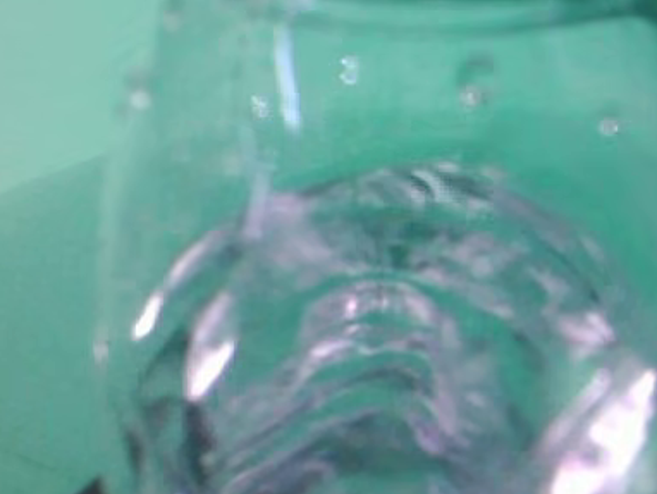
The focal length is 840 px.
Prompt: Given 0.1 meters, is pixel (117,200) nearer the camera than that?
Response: no

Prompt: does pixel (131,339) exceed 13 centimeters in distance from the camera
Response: yes

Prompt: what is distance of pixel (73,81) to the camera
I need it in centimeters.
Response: 32.9 centimeters

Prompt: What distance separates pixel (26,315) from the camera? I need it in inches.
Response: 9.2 inches

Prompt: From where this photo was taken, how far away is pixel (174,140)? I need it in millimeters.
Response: 296 millimeters

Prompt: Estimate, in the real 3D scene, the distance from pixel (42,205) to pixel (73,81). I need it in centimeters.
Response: 7.7 centimeters

